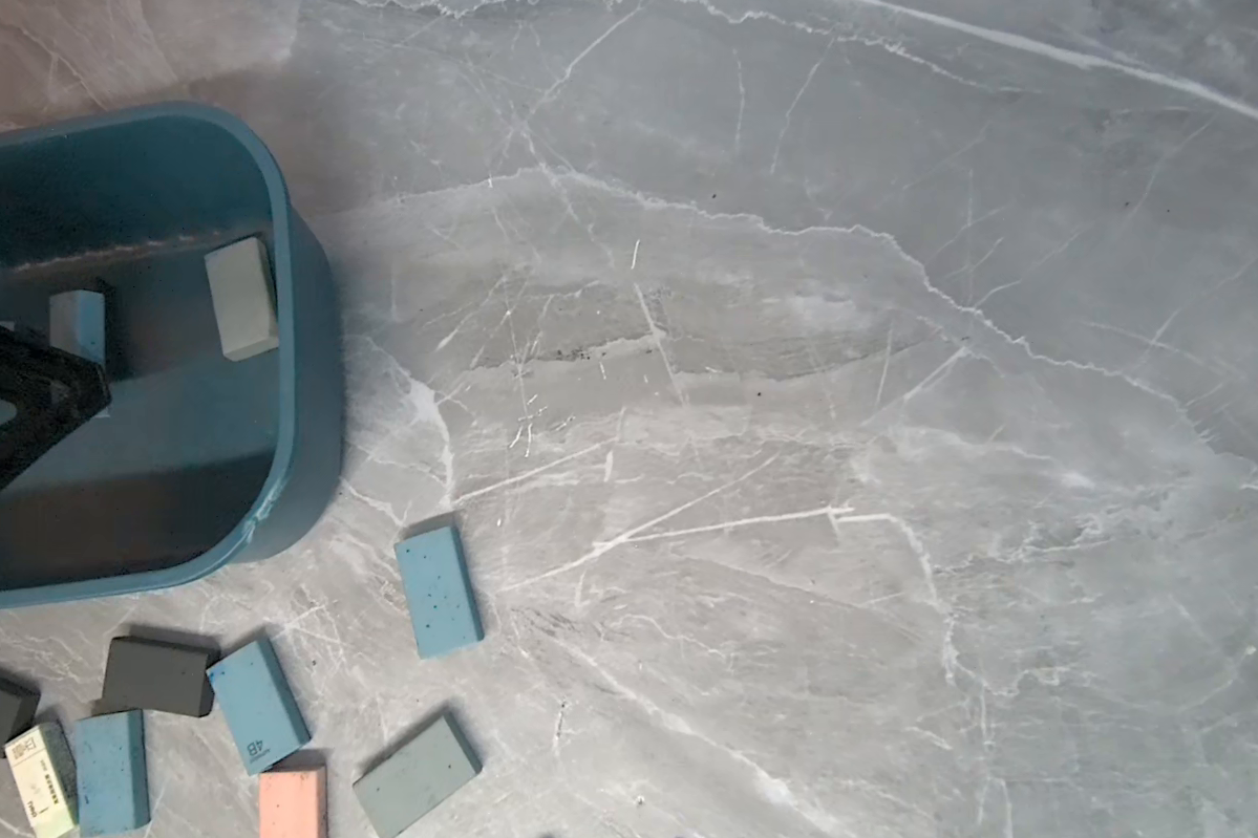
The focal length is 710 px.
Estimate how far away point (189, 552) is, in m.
0.30
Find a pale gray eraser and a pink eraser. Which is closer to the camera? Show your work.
Pale gray eraser: at (238, 266), depth: about 30.5 cm
Pink eraser: at (294, 791), depth: about 27.7 cm
Depths: 27.7 < 30.5
Closer to the camera: pink eraser
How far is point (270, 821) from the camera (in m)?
0.28
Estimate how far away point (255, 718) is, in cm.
28.3
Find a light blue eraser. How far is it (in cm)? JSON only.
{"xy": [427, 555], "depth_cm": 28.2}
